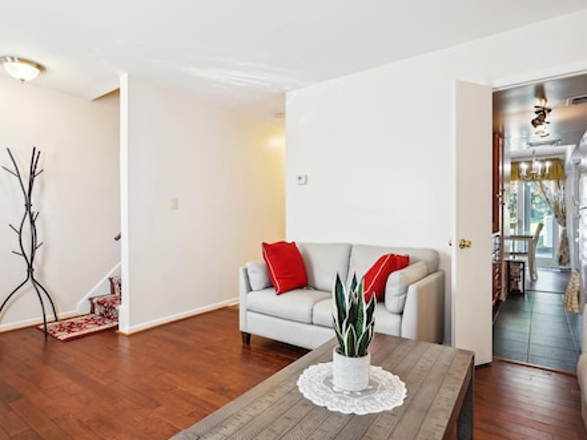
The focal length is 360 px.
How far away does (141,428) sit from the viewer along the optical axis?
181 cm

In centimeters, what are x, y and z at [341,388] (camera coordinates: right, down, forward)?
(17, 61, 132)

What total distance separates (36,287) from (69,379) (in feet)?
5.23

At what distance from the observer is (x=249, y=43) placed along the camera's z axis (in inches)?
111

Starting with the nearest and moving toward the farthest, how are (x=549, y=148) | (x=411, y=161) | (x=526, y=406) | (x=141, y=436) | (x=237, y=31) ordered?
(x=141, y=436), (x=526, y=406), (x=237, y=31), (x=411, y=161), (x=549, y=148)

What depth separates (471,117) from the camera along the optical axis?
2.66 metres

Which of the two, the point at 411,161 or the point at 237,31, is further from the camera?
the point at 411,161

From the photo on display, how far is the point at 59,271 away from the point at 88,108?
6.11ft

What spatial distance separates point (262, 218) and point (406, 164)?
2331mm

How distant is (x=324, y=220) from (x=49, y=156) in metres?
2.94

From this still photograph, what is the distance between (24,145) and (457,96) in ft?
12.8

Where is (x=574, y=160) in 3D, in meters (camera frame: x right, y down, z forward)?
(4.36, -0.93, 5.90)

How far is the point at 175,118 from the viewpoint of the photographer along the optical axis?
3.79 meters

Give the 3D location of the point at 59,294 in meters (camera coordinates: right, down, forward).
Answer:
(-2.51, 0.79, 3.71)

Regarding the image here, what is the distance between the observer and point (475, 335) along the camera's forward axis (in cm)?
269

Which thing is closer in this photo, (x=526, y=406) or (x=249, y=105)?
(x=526, y=406)

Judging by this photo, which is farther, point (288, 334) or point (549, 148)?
point (549, 148)

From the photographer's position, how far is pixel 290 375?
4.80 feet

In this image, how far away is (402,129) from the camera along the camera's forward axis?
125 inches

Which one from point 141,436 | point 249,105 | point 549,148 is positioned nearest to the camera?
point 141,436

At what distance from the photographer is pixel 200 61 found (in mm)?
3104

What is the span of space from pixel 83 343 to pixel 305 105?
306 cm

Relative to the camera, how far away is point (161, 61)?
10.1 feet
